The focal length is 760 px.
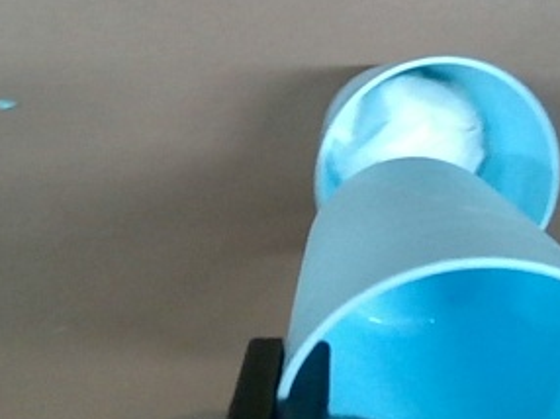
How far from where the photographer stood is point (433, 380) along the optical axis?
21.0 cm

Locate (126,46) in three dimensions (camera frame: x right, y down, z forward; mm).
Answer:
(-60, -64, 297)

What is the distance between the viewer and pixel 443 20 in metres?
0.297

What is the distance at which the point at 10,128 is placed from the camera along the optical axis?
0.999 ft

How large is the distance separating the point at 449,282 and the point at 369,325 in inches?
1.08

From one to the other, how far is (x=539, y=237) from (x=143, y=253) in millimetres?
201

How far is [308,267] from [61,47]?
0.556 feet

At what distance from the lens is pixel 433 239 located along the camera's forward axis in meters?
0.145

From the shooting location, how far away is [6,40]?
0.295 metres

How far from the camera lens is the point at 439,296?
0.753ft

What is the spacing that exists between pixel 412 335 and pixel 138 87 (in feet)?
0.485

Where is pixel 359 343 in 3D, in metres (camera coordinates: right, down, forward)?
(0.023, 0.038, 0.225)

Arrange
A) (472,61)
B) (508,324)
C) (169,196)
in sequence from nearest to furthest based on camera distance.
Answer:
(508,324) < (472,61) < (169,196)

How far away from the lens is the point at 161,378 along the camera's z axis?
1.105ft

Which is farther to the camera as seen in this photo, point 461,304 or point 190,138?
point 190,138

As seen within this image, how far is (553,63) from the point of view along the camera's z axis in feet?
0.995

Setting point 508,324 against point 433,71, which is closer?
point 508,324

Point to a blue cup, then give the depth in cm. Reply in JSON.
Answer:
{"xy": [486, 324], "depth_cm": 21.1}
